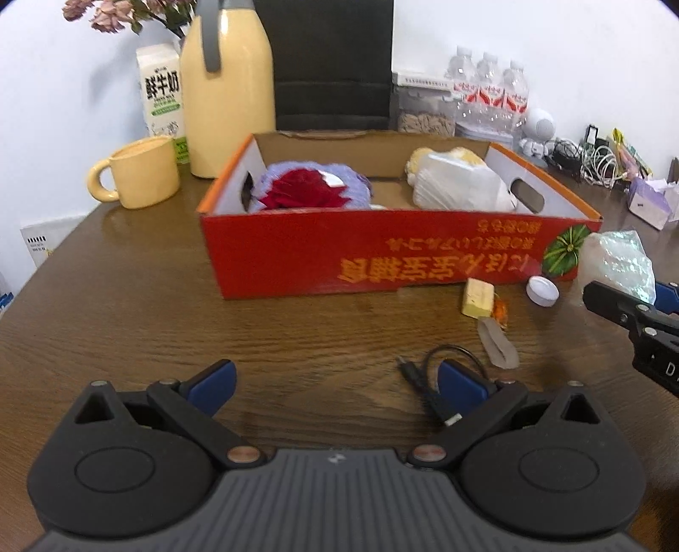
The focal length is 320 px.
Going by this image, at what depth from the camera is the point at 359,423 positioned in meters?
0.154

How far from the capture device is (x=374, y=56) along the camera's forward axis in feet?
1.384

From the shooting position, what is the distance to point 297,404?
0.162 m

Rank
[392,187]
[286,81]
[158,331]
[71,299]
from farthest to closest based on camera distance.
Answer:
1. [286,81]
2. [392,187]
3. [71,299]
4. [158,331]

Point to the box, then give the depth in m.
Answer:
(399, 263), 0.213 m

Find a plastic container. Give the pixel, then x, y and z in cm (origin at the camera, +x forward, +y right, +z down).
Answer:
(458,185), at (27.8, 11.6, -9.4)

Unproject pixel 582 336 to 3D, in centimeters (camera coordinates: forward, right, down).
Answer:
(19.4, 19.5, 4.2)

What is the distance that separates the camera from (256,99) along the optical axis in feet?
1.213

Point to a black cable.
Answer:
(413, 374)

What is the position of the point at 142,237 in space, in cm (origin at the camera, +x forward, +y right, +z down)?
(29.8, -21.3, -5.1)

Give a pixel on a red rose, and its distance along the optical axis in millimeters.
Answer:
[304,193], 196 millimeters

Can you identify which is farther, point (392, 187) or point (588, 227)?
point (392, 187)

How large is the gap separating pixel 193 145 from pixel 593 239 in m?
0.471

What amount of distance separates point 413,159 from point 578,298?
241mm

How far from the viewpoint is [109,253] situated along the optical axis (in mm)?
274

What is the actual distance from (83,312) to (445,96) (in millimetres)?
567

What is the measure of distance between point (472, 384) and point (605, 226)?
0.472m

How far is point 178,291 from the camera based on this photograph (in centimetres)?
23.1

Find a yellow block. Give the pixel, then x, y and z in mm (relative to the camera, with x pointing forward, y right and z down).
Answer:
[478, 297], at (212, 101, 10)

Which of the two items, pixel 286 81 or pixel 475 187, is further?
pixel 286 81

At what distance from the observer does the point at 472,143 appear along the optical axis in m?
0.373

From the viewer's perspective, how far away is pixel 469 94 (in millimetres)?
508

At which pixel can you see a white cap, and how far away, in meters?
(542, 291), 0.222 meters
